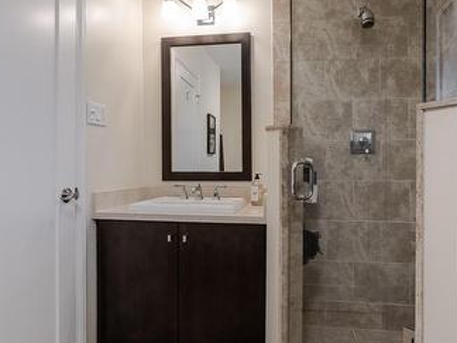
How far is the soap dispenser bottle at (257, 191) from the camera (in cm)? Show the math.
Opposite edges: (256, 173), (256, 205)
Actual span ≈ 20.0 cm
Apparent span = 205 - 173 = 32 px
Focal length ≈ 400 px
Depth = focal length × actual span / apparent span = 400 × 20.0 / 32 = 250.0 cm
